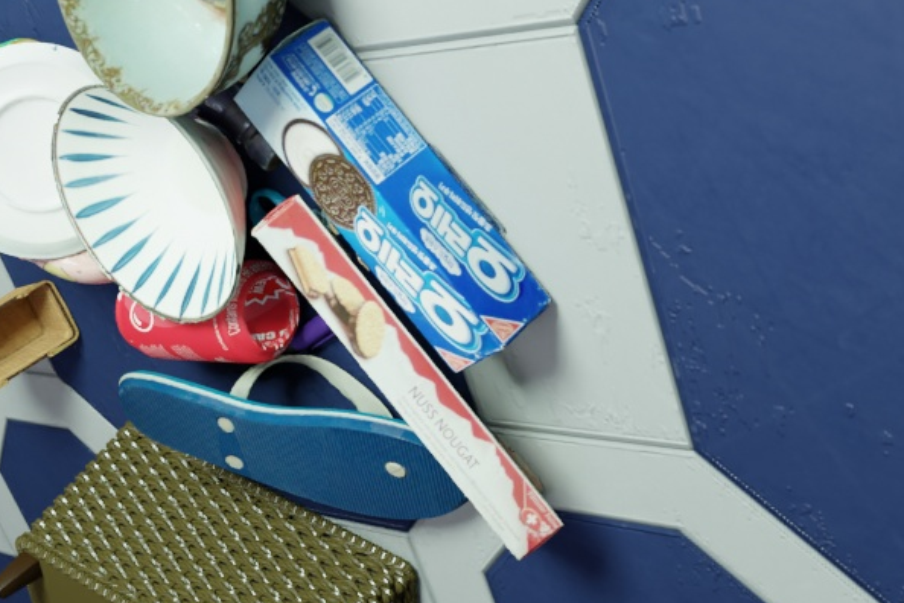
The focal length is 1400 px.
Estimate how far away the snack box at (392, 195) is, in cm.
85.7
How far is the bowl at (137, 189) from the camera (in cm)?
96.3
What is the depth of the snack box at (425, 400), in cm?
90.9
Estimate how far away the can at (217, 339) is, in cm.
103.6
